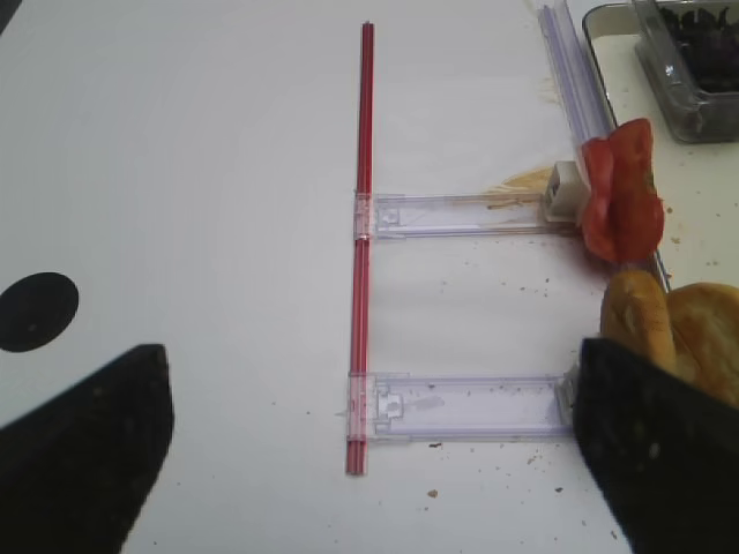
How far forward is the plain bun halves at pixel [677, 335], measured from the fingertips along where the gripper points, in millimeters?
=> 121 mm
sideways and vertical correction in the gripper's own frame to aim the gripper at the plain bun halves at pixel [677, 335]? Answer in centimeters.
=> right: 13.8 cm, then down: 5.9 cm
